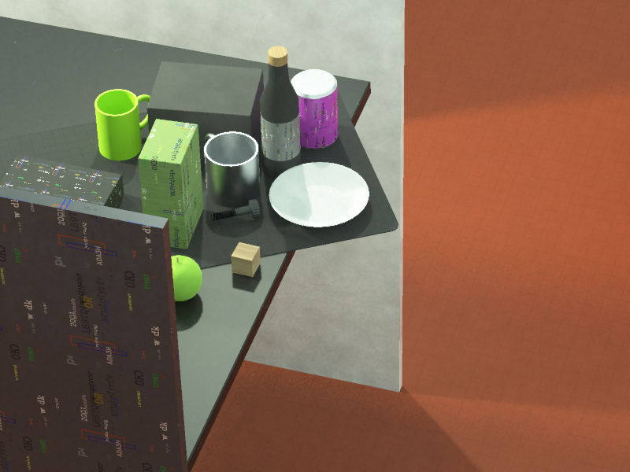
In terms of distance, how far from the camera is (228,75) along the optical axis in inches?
152.81

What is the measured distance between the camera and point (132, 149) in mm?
3877

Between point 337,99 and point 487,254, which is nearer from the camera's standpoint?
point 337,99

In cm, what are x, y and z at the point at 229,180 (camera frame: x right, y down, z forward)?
(-13.1, -8.5, 375.4)

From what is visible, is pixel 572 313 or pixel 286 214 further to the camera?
pixel 572 313

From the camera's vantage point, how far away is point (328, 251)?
14.825 feet

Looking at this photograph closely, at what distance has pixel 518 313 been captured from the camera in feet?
15.959

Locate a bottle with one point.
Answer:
[279, 117]

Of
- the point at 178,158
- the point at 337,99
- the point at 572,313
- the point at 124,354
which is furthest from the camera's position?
the point at 572,313

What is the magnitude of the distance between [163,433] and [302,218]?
58.2 cm

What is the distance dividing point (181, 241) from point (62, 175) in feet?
0.759

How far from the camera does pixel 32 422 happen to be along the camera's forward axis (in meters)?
3.362

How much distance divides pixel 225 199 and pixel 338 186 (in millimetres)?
179

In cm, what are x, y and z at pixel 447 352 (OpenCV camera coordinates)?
(26.0, 22.8, 478.6)

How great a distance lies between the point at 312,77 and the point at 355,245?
0.692 m

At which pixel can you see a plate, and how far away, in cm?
(319, 194), 380.3 cm

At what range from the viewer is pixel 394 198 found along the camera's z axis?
438.4 centimetres

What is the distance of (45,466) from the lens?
3416 millimetres

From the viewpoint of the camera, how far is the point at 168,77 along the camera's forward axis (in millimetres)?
3880
